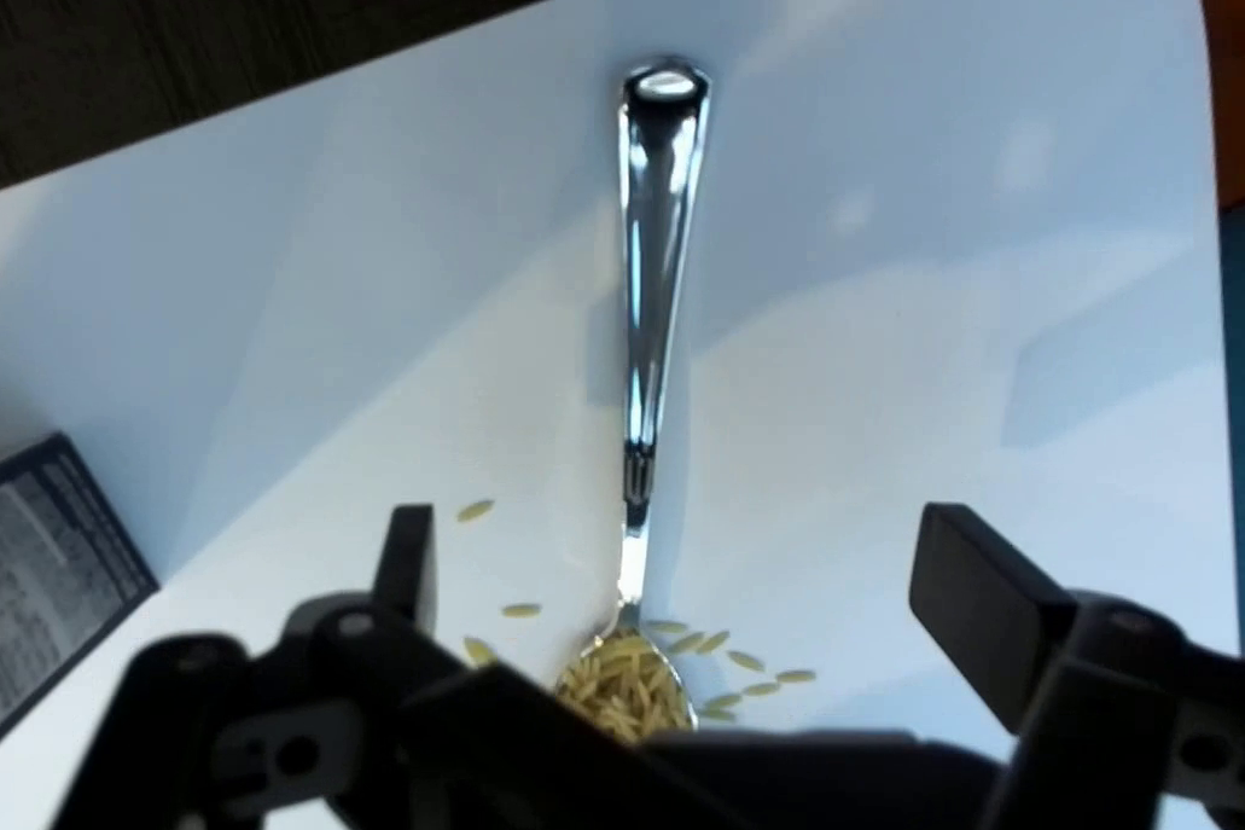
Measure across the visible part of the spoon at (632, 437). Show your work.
Physical span ≈ 12.1 cm
Opposite edges: (628, 637), (640, 67)
Span in pixels = sqrt((640 - 628)^2 + (637 - 67)^2) = 570 px
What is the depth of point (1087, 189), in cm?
16.8
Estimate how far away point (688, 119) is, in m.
0.169
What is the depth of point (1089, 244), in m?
0.171
